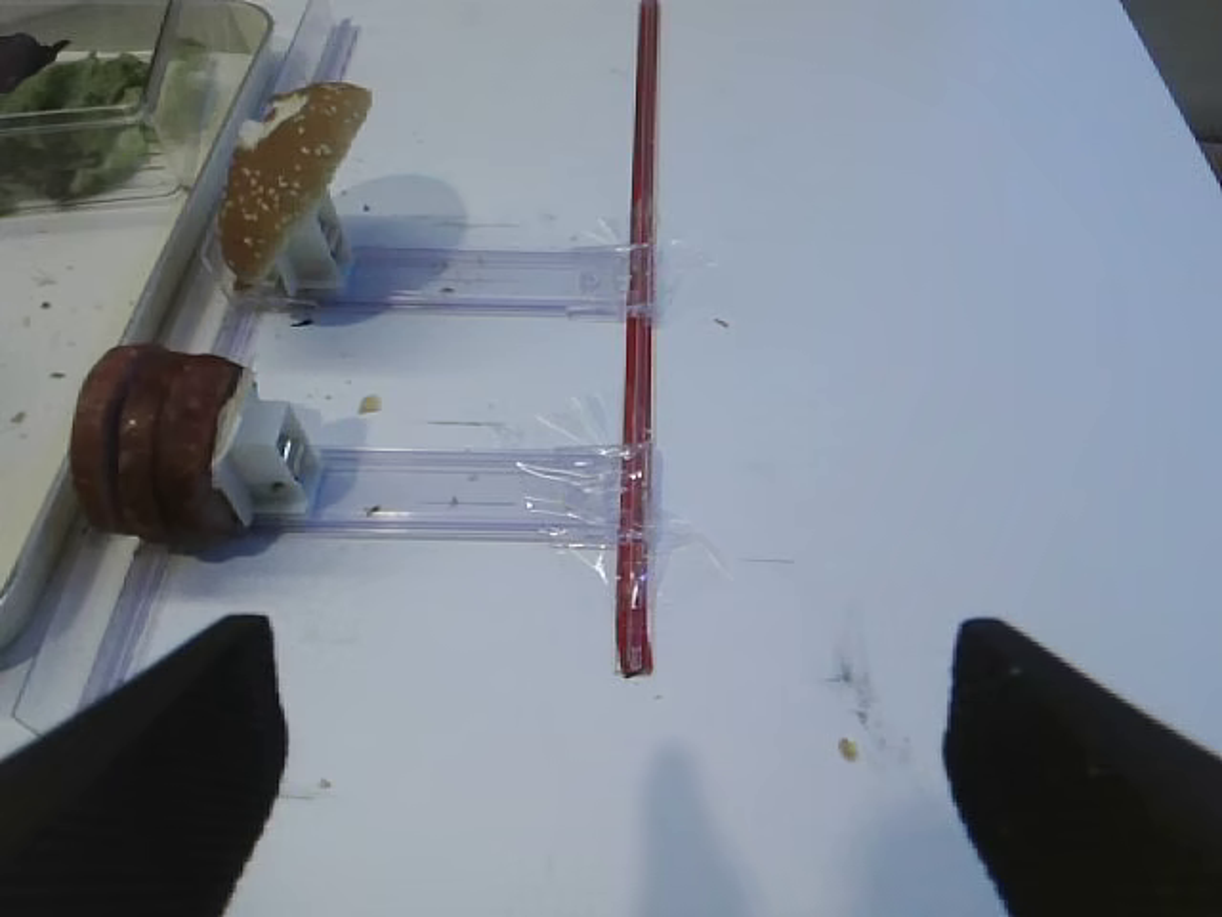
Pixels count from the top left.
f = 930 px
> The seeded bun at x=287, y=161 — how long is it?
Maybe 75 millimeters.
